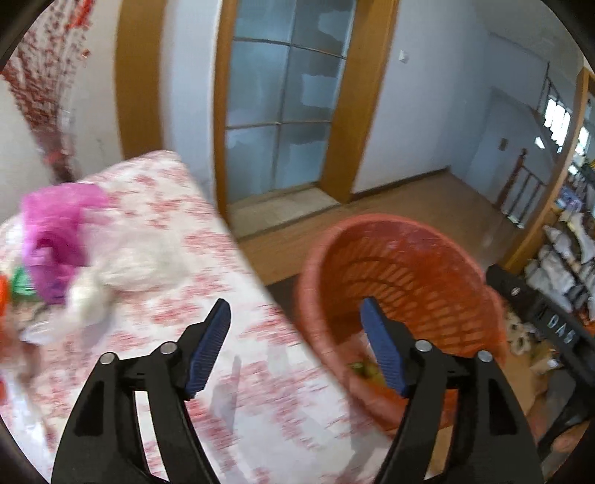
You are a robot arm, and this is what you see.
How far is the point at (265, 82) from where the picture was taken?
About 104.6 centimeters.
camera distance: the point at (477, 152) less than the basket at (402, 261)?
No.
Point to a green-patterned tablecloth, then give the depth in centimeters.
The camera can't see the green-patterned tablecloth from here.
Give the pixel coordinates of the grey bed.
There isn't a grey bed in this view.
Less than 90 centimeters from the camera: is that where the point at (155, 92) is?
Yes.
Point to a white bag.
(123, 268)
